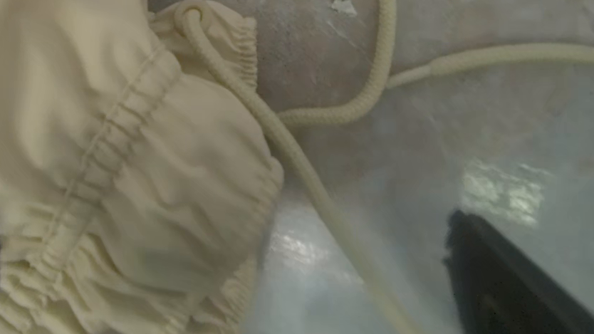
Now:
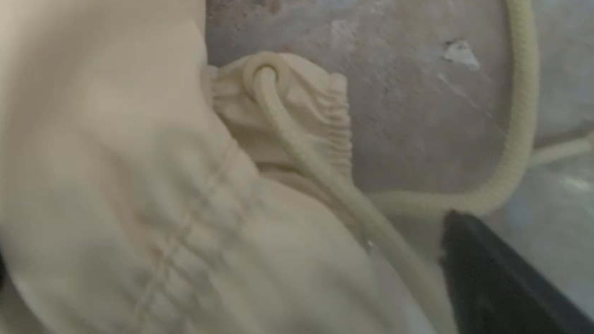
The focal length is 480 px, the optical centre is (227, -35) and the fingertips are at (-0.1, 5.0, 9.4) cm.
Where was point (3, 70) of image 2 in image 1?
out of view
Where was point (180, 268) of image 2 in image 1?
[119, 124]
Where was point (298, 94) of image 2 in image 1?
[217, 29]
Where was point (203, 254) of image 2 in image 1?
[137, 113]
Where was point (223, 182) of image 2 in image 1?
[153, 66]
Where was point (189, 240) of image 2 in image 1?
[126, 104]
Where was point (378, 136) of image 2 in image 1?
[281, 70]
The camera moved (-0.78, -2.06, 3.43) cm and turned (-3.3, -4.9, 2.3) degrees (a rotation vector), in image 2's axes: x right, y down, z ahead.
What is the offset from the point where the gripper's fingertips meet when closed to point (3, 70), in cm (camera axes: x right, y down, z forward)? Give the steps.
Same point in image 1: out of view, so can't triangulate
Depth by eye ≈ 9.0 cm
Right of the camera ≈ -4.2 cm
Down from the camera ≈ 1.8 cm
From the fingertips = (right, down, depth) - fingertips = (-4.2, 1.8, 9.0) - (-0.1, 5.0, 9.4) = (-4.1, -3.2, -0.4) cm
If I closed now, would that point be between the fingertips? no
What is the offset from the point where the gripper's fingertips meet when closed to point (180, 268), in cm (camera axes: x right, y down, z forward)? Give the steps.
Same point in image 1: (119, 124)
Lens distortion: small
With the camera's turn undone = (119, 124) rotated by (3.3, 4.9, -2.3) degrees = (169, 95)
Shift in y = 95 - 268 = -173 px
Pixels from centre = 95 - (-35) = 130 px
Depth = (focal length × move down - pixels from centre × move ahead) / shift = (480 × (-2.06) - 130 × 3.43) / (-173) = (-988.8 - 445.9) / (-173) = -1434.7 / (-173) = 8.3 cm
Right of the camera ≈ -0.8 cm
Down from the camera ≈ 4.9 cm
From the fingertips = (right, down, depth) - fingertips = (-0.8, 4.9, 8.3) - (-0.1, 5.0, 9.4) = (-0.7, -0.1, -1.1) cm
If I closed now, would that point be between the fingertips? yes
